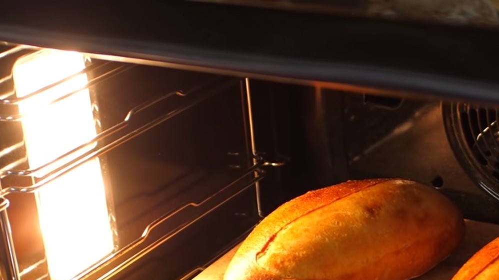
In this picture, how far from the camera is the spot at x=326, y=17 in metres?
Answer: roughly 0.98 meters
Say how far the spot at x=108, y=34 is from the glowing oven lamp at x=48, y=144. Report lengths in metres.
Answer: roughly 0.28 meters
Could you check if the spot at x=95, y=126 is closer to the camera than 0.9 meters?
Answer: no
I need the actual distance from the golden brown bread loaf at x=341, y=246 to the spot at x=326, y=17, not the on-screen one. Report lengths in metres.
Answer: roughly 0.38 meters
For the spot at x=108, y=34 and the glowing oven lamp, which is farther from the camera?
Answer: the glowing oven lamp
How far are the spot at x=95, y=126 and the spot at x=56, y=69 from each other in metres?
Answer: roughly 0.07 meters
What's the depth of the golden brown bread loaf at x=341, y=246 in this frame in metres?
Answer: roughly 1.33 meters
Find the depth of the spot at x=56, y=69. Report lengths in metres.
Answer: roughly 1.26 meters
